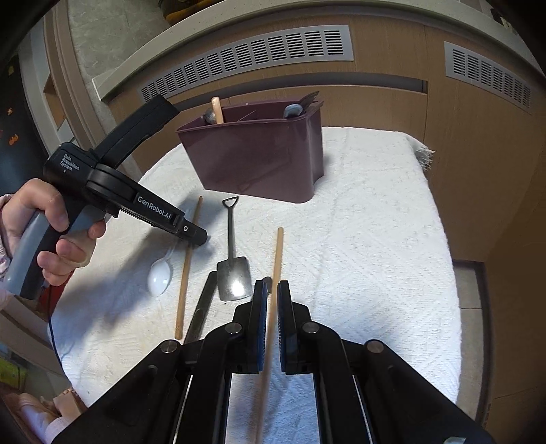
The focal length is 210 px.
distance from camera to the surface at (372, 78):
0.281 m.
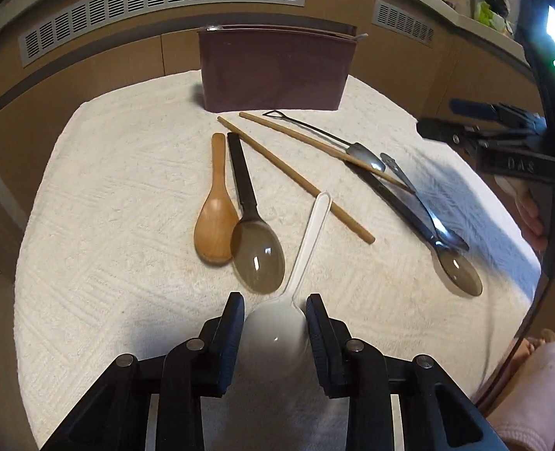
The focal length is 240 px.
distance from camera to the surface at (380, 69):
0.530 m.
